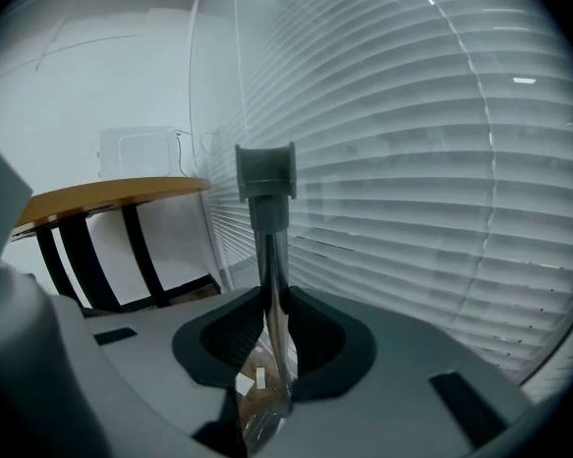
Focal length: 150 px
1. What's the depth of the spot at pixel 337,274 in this frame?
(A) 399 millimetres
(B) 214 millimetres
(B) 214 millimetres
2. Between the spot at pixel 313,275 and the spot at pixel 352,234, which is nearer the lens?
(A) the spot at pixel 352,234
(B) the spot at pixel 313,275
(A) the spot at pixel 352,234
3. Looking at this photo, what's the depth of the spot at pixel 384,298?
(A) 164 millimetres
(B) 56 millimetres
(C) 95 millimetres
(A) 164 millimetres
